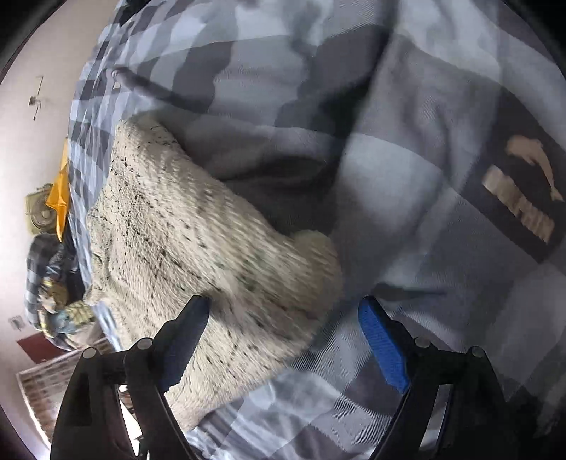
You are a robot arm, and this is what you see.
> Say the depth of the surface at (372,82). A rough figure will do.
9 cm from the camera.
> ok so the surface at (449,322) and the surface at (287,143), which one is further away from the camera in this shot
Farther: the surface at (287,143)
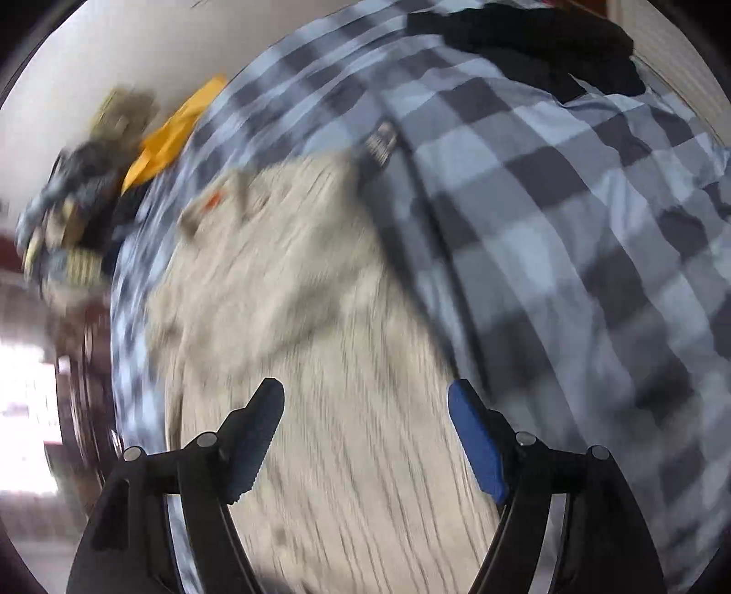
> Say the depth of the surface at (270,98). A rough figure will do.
48 cm from the camera.
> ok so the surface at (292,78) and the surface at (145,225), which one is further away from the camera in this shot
Farther: the surface at (145,225)
